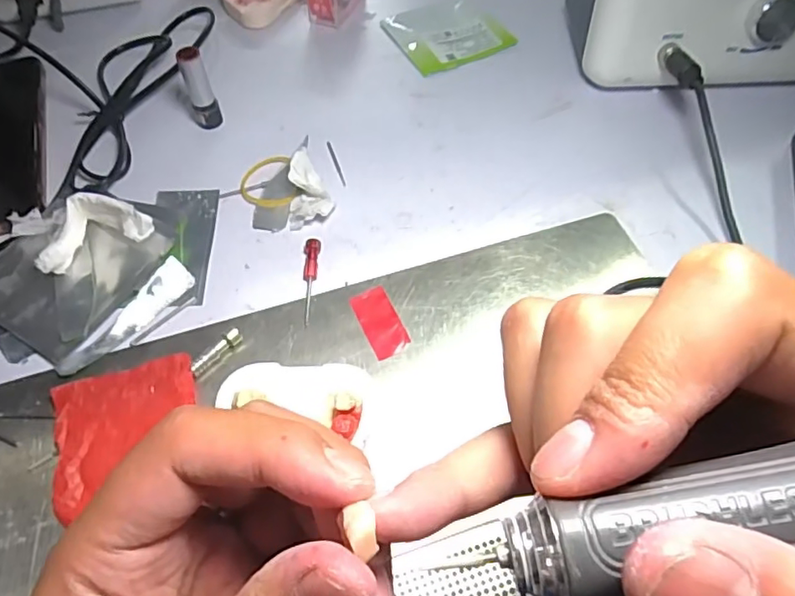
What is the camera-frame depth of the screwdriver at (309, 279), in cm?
33.8
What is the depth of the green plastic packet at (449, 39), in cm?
47.4
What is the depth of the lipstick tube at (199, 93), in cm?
39.7
